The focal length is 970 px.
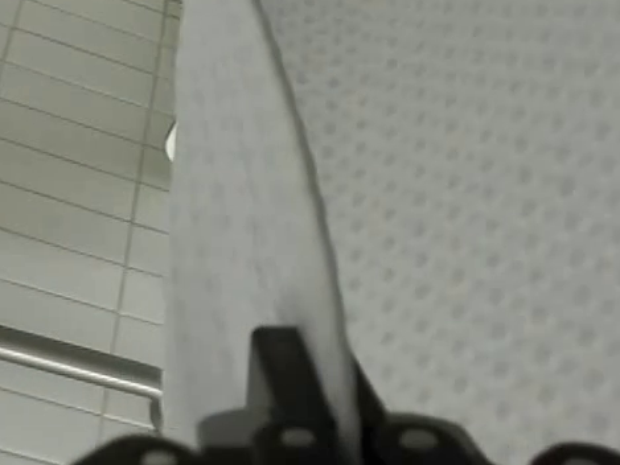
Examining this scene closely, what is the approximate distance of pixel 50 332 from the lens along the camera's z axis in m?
1.217

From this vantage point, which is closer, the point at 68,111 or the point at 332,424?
the point at 332,424

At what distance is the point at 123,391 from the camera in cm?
120.1

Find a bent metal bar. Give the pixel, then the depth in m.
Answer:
(16, 344), 1.122 m

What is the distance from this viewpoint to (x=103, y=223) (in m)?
1.318

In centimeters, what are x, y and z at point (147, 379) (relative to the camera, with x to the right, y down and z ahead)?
(-20.4, 18.6, 120.6)

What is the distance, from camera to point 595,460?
12.7 cm

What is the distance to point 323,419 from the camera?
0.443ft

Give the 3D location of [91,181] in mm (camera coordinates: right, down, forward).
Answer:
(-306, -73, 1345)

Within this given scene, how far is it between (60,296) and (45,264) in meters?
0.047

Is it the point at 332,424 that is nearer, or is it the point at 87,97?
the point at 332,424

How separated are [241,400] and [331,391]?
33mm

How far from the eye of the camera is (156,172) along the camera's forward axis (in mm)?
1411

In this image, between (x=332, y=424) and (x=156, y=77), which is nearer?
(x=332, y=424)

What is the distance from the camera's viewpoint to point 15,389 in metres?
1.169

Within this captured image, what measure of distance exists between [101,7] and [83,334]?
0.600 metres

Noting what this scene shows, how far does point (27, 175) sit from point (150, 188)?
184 mm

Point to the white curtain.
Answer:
(604, 143)

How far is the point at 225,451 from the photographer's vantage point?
131 millimetres
